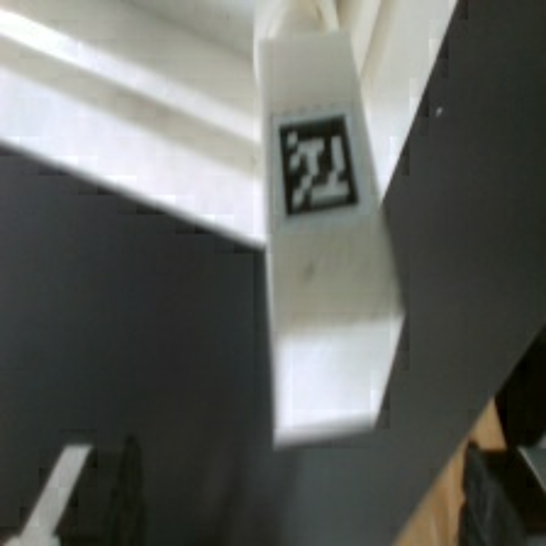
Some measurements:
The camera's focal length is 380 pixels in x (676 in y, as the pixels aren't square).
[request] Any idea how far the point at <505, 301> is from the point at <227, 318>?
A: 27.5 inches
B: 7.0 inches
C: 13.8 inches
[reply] B
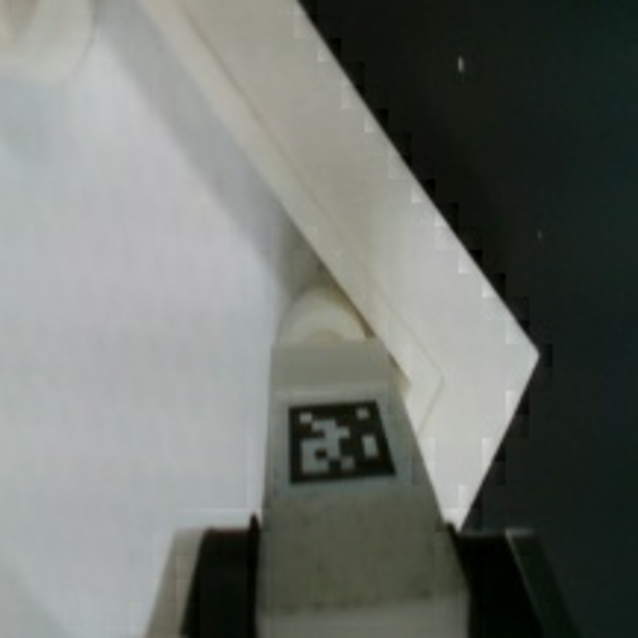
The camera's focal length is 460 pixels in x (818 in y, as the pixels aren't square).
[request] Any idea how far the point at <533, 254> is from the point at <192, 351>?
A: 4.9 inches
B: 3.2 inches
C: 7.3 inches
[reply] A
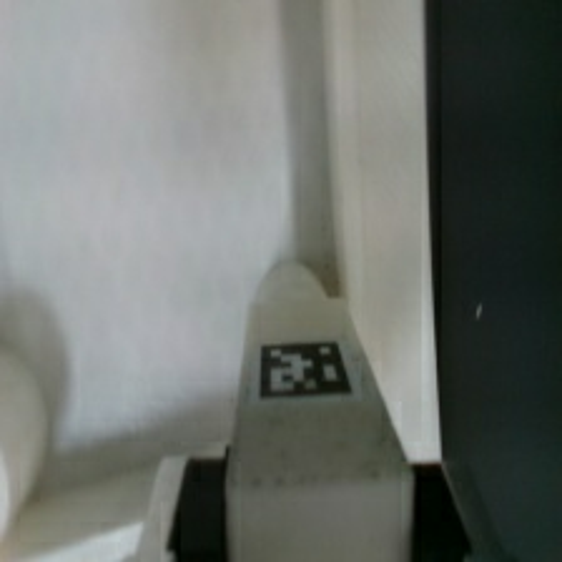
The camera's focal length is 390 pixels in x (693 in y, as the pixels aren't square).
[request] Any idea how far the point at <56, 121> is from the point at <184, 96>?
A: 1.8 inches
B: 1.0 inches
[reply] A
